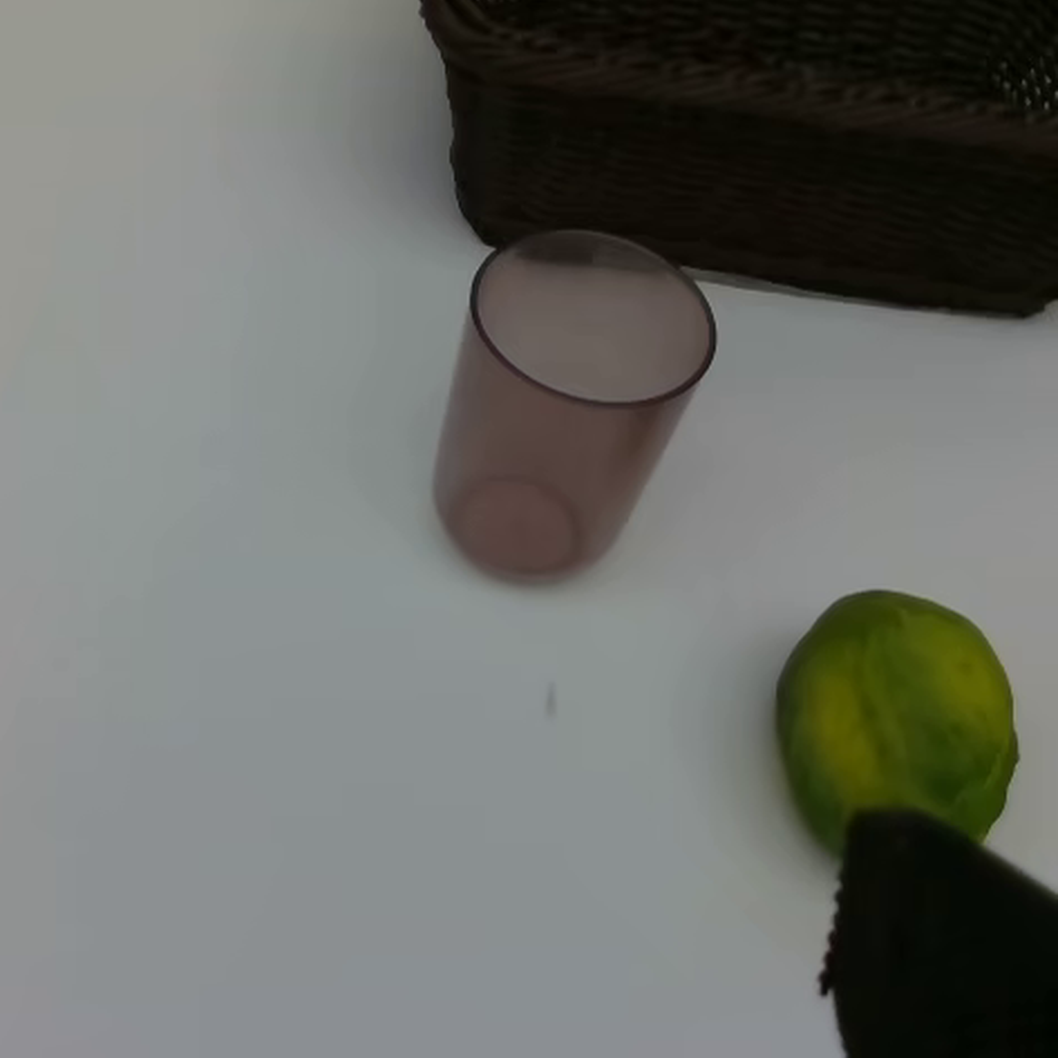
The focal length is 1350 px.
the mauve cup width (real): 64 millimeters.
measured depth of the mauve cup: 356 millimeters.
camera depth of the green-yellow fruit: 360 millimeters.
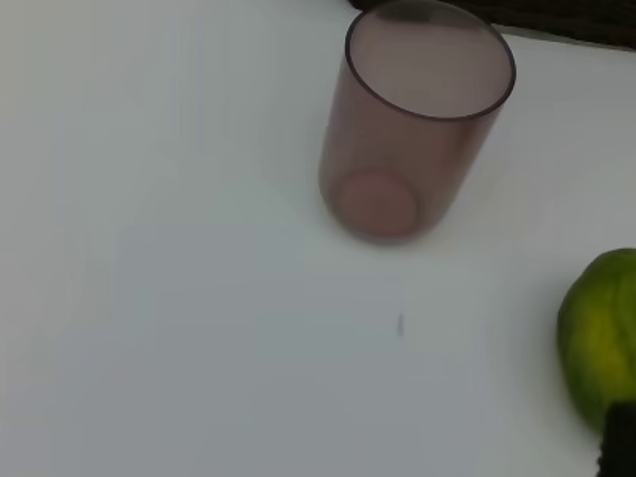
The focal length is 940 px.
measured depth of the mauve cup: 355 millimeters.
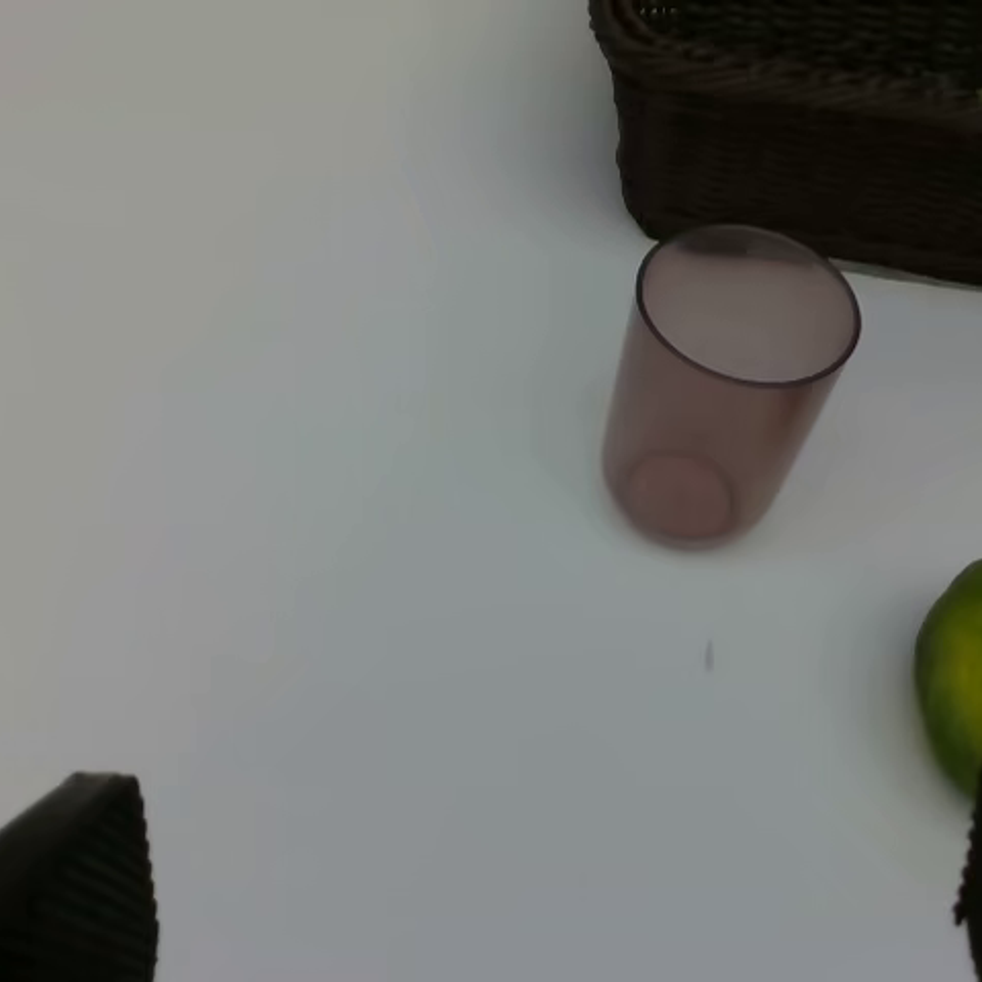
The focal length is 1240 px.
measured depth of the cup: 351 millimeters.
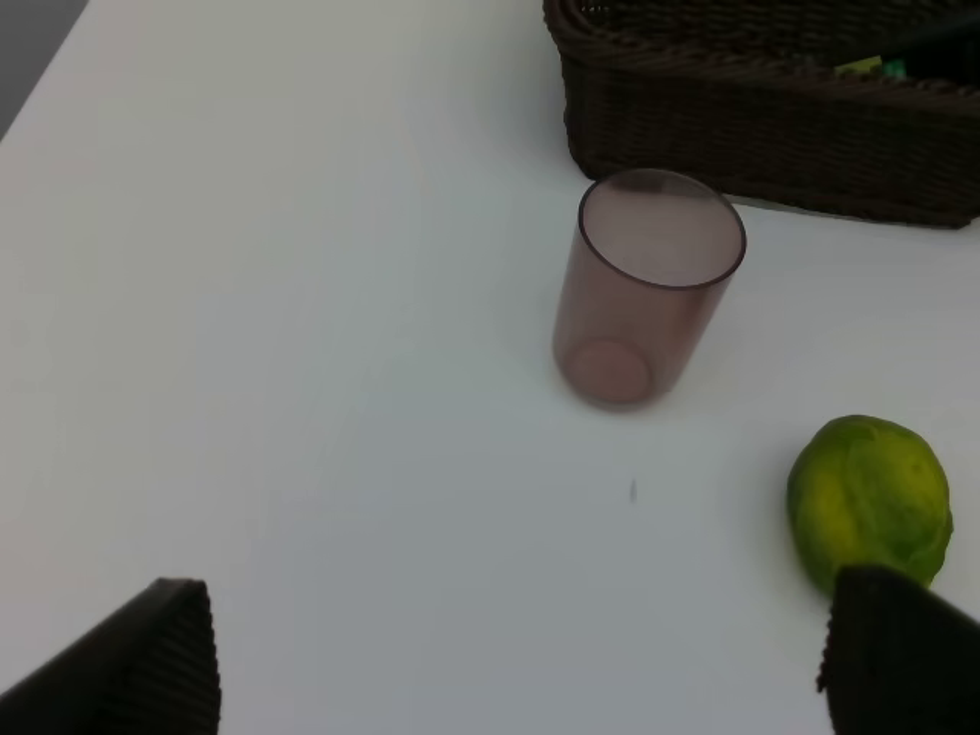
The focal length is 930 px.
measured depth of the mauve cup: 355 millimeters.
